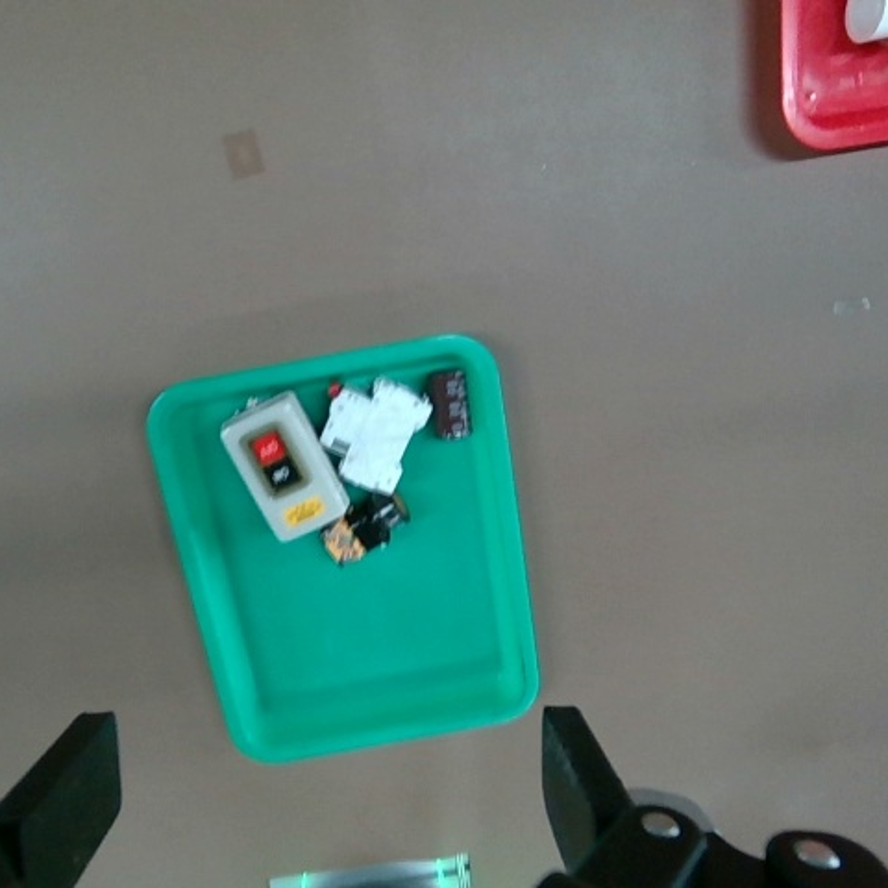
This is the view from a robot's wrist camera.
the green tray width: 10.5in
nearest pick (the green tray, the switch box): the switch box
